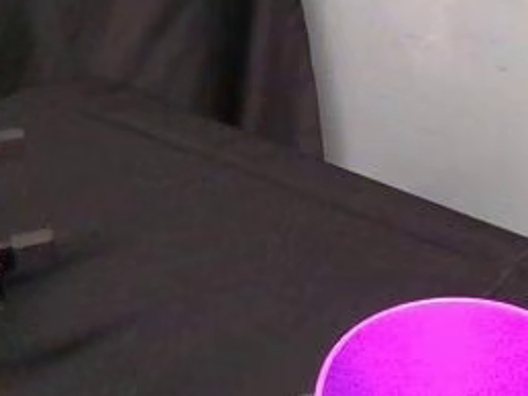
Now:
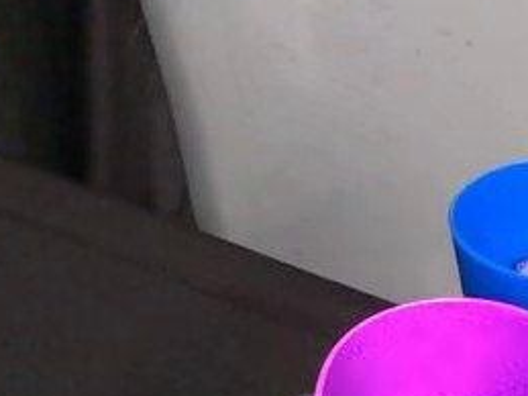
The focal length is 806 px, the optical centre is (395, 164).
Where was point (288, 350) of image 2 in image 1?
[427, 259]
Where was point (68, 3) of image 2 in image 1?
out of view
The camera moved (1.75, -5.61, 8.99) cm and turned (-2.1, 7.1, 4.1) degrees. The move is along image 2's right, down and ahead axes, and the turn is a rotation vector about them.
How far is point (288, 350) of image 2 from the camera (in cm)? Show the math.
In image 1: (427, 259)
Lens distortion: small
Without the rotation = (427, 259) rotated by (2.1, -7.1, -4.1) degrees = (333, 230)
Parallax in y = 230 − 350 = -120 px
Pixels from centre = 230 − 164 = 66 px
Depth = (focal length × move down − pixels from centre × move ahead) ÷ parallax = (806 × (-5.61) − 66 × 8.99) ÷ (-120) = (-4521.66 − 593.34) ÷ (-120) = -5115 ÷ (-120) = 42.6 cm
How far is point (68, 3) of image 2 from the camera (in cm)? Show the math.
In image 1: out of view, so can't triangulate
Depth ≈ 83.8 cm
